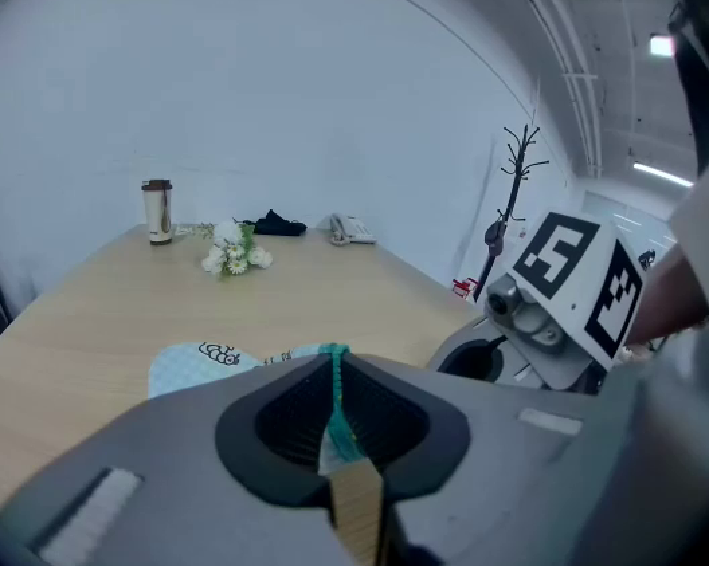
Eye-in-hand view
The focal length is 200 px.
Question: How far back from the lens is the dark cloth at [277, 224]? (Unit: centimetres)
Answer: Seen from the camera, the dark cloth at [277, 224] lies at a depth of 76.2 centimetres.

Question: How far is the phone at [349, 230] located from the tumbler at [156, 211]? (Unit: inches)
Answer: The direct distance between the phone at [349, 230] and the tumbler at [156, 211] works out to 26.7 inches.

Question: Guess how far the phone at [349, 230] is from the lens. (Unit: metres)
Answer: From the lens, the phone at [349, 230] is about 0.817 metres away.

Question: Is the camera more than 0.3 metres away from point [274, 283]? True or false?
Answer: True.

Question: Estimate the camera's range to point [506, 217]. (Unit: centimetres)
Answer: Measured from the camera, point [506, 217] is 129.9 centimetres away.

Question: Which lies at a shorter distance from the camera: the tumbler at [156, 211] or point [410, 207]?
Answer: The nearer to the camera, of the tumbler at [156, 211] and point [410, 207], is the tumbler at [156, 211].

